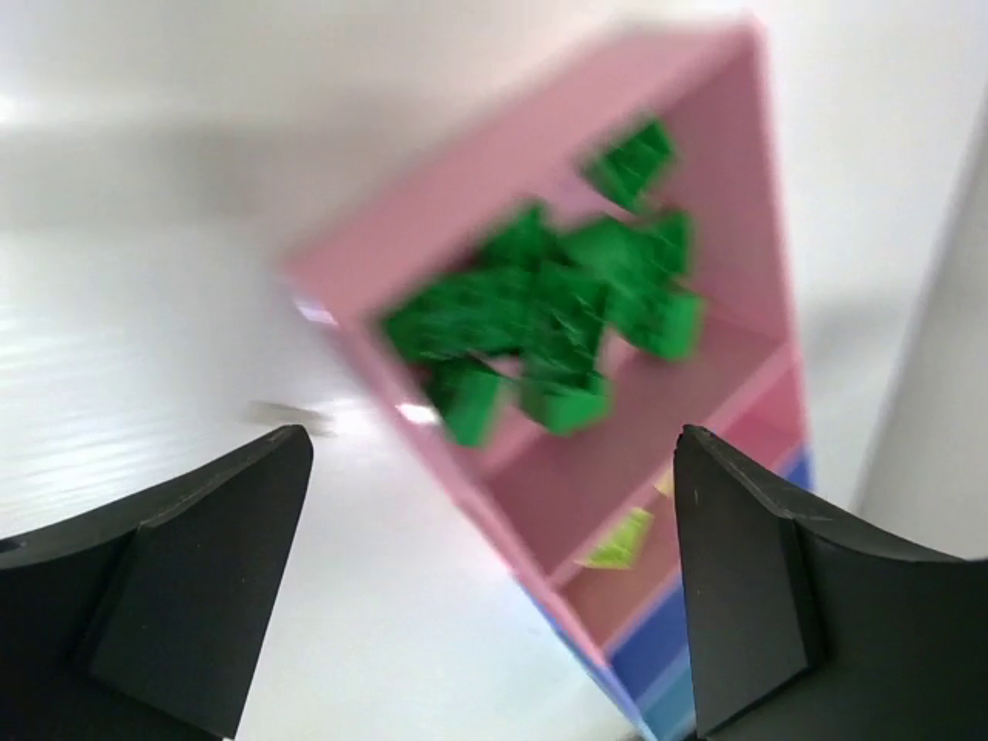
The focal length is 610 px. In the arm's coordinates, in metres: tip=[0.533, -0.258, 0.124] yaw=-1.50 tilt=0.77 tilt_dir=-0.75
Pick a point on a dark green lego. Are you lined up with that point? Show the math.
Dark green lego: at (639, 158)
Where the gripper would land if lowered straight down: (418, 406)
Gap right in the picture ≈ 0.129 m
Gap up in the picture ≈ 0.060 m
Picture right, in the arm's axes = (cos(yaw), sin(yaw)) = (cos(-1.50), sin(-1.50)) = (0.071, -0.997)
Picture up, in the arm's axes = (-sin(yaw), cos(yaw)) = (0.997, 0.071)
Move = gap right × picture right + gap up × picture up = 0.129 × (0.071, -0.997) + 0.060 × (0.997, 0.071) = (0.069, -0.124) m
New position = tip + move = (0.533, -0.258) + (0.069, -0.124) = (0.602, -0.382) m
Length of the move = √(0.069² + (-0.124)²) = 0.142 m
Lined up (within 0.02 m)? 0.142 ≥ 0.02, so no
